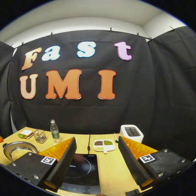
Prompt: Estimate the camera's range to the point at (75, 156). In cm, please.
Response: 37.5 cm

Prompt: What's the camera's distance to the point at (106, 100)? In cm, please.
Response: 78.9 cm

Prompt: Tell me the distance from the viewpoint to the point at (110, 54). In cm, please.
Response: 75.9 cm

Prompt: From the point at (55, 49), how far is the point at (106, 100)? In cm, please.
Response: 81.3 cm

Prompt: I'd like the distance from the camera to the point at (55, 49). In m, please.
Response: 0.721 m

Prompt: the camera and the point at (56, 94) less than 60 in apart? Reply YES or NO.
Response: YES

